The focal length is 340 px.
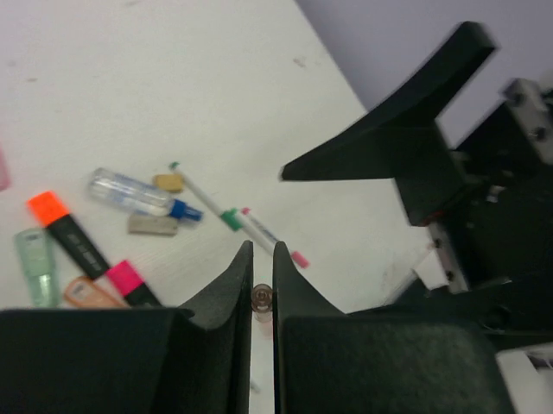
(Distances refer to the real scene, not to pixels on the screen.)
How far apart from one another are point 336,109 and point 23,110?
49.2cm

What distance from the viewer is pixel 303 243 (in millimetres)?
504

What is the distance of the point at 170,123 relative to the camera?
466mm

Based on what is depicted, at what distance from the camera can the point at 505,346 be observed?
0.453 ft

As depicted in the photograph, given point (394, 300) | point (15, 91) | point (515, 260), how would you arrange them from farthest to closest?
point (394, 300), point (15, 91), point (515, 260)

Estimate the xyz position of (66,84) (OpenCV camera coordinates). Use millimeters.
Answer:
(-268, -156, 415)

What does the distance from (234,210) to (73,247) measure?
0.193 meters

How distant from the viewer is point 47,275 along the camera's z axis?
12.98 inches

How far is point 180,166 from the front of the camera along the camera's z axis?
43.9 cm

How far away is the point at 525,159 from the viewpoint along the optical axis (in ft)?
0.499

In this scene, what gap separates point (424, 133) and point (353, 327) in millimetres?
177

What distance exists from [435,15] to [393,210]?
0.349 metres

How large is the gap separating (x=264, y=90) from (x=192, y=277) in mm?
343

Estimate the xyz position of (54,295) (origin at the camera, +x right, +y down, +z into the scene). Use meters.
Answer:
(-0.225, 0.085, 0.329)

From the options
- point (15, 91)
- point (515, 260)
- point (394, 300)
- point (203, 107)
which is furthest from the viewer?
point (394, 300)

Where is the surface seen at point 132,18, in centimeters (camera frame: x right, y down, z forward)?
(-22.3, -28.5, 49.6)

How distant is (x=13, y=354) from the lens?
1.33 inches

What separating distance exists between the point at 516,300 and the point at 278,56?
603 millimetres

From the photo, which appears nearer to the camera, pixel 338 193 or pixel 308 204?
pixel 308 204

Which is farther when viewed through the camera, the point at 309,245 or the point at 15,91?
the point at 309,245

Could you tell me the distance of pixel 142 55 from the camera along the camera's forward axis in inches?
18.97

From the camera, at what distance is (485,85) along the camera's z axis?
57.0 centimetres
